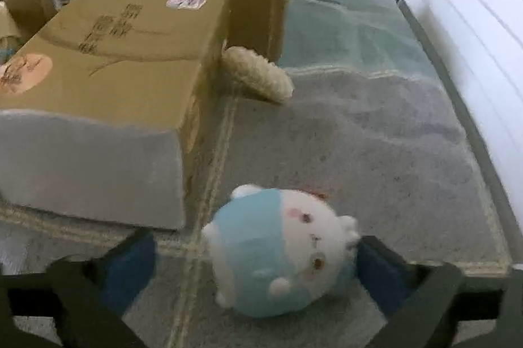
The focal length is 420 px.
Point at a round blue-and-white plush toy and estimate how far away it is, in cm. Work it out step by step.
Location: (281, 248)
Opposite edges: (211, 260), (357, 230)
Apparent size = sqrt((357 - 211)^2 + (260 - 230)^2) = 149 px
Physical size: about 5.2 cm
Depth = focal length * physical size / apparent size = 420 * 5.2 / 149 = 14.7 cm
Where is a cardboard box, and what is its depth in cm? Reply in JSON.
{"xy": [89, 125], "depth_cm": 14.7}
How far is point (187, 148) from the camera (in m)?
0.16
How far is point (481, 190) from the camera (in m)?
0.22
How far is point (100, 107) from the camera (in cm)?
15.1
